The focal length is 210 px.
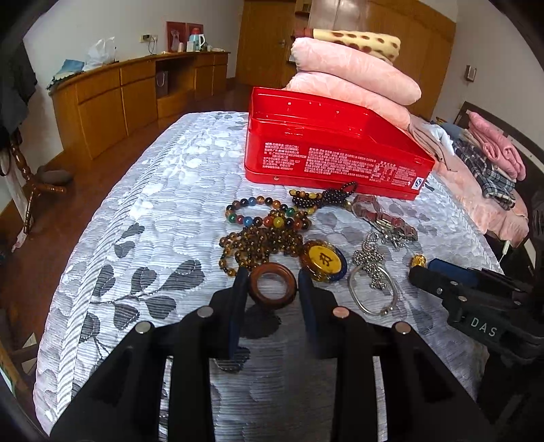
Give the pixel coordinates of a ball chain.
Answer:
[370, 260]

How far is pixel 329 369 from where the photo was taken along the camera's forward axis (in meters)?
0.10

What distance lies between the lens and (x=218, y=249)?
15.5cm

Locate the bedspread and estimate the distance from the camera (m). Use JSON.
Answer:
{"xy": [163, 210], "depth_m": 0.174}

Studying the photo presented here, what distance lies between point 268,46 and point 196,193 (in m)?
4.10

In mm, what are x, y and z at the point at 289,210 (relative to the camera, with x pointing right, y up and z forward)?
(14, 11, 190)

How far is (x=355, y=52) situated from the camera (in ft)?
2.18

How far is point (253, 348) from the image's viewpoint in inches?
4.27

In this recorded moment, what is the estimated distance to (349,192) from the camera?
8.72 inches

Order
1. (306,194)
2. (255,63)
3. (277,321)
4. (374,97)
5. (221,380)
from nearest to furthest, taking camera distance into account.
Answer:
(221,380), (277,321), (306,194), (374,97), (255,63)

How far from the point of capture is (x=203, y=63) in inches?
67.58

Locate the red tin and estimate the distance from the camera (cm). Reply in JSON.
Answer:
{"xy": [336, 152], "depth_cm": 19.9}

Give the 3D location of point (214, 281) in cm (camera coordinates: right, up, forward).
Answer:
(-4.1, -4.0, 13.7)

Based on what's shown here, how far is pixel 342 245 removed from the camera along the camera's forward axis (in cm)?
17.8

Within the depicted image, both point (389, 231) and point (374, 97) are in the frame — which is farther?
point (374, 97)

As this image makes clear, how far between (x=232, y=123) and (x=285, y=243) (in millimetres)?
282

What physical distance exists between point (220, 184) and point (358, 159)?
0.15m

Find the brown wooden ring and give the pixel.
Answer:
[272,285]

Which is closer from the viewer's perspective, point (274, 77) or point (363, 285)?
point (363, 285)

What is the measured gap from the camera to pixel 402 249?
18.6cm

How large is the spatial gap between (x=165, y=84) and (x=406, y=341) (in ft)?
6.97
